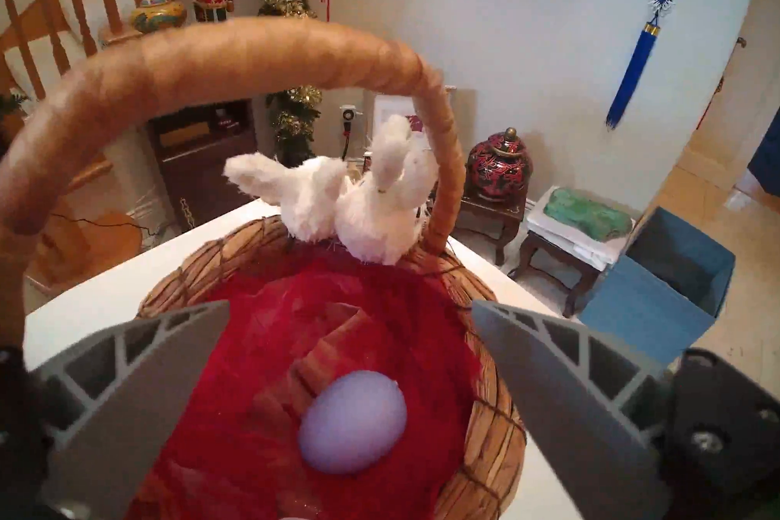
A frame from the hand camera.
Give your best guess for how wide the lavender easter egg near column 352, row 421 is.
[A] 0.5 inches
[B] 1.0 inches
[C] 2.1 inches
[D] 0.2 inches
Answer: C
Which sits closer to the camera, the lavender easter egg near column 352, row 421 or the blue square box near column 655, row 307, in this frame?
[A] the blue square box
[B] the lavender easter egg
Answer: B
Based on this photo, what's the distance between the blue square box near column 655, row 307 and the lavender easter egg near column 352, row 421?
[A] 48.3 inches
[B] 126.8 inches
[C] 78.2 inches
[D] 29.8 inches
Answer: A
